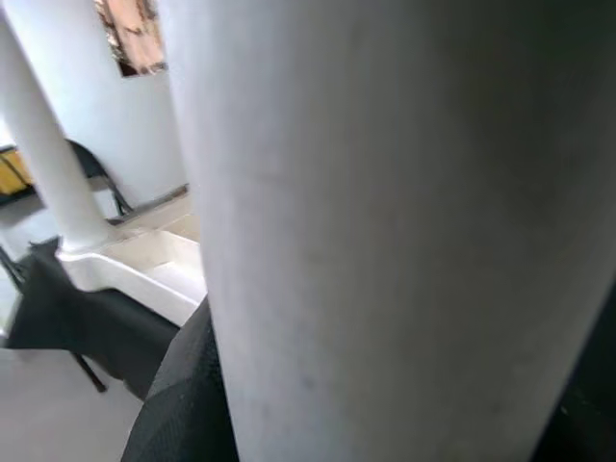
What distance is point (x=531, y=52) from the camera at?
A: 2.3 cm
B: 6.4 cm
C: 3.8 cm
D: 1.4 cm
C: 3.8 cm
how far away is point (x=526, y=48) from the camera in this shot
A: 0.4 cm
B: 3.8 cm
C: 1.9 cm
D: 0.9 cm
B: 3.8 cm
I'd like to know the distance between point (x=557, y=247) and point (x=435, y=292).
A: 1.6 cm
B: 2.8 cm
A: 1.6 cm
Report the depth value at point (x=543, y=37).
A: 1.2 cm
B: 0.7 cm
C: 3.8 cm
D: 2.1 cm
C: 3.8 cm
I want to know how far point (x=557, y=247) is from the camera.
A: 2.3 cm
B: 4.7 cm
B: 4.7 cm
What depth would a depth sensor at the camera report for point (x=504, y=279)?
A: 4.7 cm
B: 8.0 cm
A: 4.7 cm
